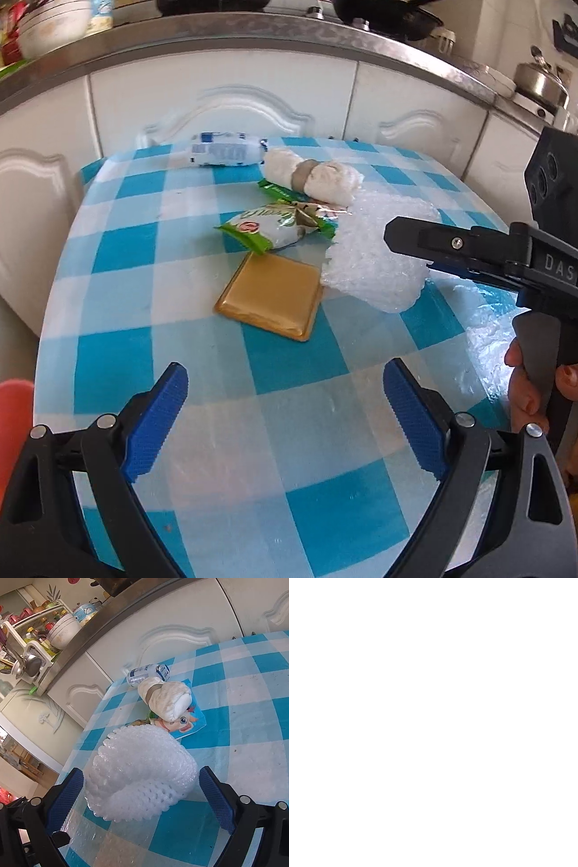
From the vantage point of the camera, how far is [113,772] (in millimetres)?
102

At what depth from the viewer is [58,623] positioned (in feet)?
1.20

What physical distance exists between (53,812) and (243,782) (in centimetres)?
13.8

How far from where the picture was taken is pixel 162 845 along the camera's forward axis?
0.10 metres

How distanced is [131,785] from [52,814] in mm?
62

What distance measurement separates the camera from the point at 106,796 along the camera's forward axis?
0.10 m

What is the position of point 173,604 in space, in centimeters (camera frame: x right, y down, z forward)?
(6.5, -25.8, 25.4)

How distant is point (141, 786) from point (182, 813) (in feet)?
0.15

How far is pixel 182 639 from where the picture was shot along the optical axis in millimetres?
316

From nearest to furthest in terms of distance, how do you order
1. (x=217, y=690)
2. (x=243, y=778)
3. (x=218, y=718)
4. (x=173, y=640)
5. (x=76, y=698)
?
(x=243, y=778)
(x=218, y=718)
(x=217, y=690)
(x=173, y=640)
(x=76, y=698)

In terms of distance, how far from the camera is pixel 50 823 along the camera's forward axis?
0.06 m

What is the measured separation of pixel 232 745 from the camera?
0.421ft

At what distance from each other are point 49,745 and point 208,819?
0.84 metres

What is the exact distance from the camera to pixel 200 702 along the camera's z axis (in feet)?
0.64

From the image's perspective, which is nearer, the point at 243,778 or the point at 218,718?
the point at 243,778

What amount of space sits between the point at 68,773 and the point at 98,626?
0.35 meters

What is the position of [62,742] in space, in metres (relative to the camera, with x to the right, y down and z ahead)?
(-0.467, 0.113, 0.774)

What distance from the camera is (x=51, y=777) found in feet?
5.96

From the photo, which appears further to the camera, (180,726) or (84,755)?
(84,755)

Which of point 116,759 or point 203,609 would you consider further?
point 203,609

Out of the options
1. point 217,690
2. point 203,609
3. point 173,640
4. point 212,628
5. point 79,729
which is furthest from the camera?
point 79,729

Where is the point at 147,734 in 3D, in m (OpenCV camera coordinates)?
(0.003, 0.009, 0.117)

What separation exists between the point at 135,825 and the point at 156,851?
0.122 feet
